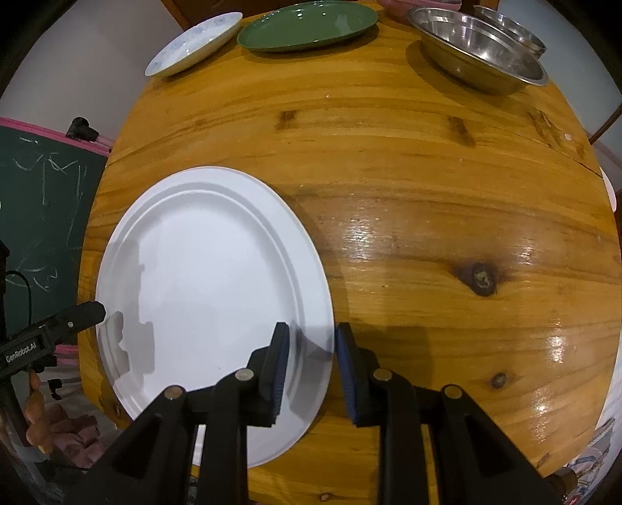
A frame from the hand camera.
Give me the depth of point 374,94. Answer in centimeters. 15.2 cm
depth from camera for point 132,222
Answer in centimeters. 16.2 cm
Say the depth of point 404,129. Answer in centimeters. 14.2 cm
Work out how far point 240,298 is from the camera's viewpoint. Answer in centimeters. 14.3 cm
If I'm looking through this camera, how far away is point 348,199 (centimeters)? 14.2 cm
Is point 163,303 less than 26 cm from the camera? yes
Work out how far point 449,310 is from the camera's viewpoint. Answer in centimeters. 12.1 cm
